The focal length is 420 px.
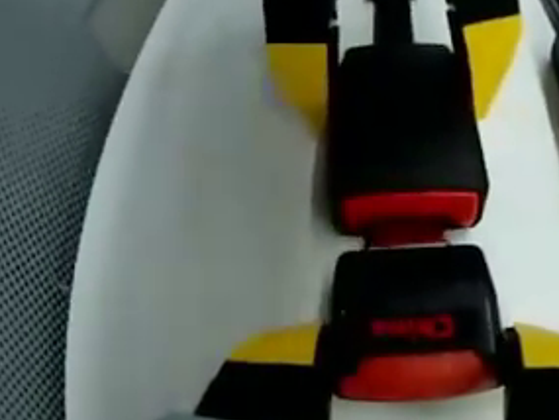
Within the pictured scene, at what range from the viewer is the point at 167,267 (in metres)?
0.16

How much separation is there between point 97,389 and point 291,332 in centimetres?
10.4

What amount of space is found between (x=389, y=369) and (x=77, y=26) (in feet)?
0.80

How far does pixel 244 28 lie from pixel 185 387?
17.2cm

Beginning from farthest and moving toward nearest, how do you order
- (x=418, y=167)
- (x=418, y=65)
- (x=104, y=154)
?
(x=104, y=154) > (x=418, y=65) > (x=418, y=167)

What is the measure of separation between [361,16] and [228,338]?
161 mm

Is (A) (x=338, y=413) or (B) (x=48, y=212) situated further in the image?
(B) (x=48, y=212)

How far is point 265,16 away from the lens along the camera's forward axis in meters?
0.12

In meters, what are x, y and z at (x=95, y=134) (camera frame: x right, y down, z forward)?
(-0.111, -0.039, 0.226)

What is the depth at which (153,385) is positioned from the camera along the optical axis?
14.8 cm

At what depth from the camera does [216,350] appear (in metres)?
0.15

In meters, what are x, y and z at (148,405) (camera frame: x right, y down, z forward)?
(-0.056, 0.076, 0.146)

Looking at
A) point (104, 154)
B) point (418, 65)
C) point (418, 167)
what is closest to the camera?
point (418, 167)

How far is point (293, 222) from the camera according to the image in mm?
158

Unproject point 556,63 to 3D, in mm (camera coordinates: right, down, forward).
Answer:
(118, -63, 143)

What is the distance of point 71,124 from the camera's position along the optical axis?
0.21m

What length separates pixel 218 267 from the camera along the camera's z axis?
15.9cm

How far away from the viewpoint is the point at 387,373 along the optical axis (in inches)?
4.22

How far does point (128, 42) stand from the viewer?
250 millimetres

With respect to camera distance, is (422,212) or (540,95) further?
(540,95)

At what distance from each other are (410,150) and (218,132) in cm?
9.3

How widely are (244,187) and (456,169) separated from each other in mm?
85

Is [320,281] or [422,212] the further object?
[320,281]
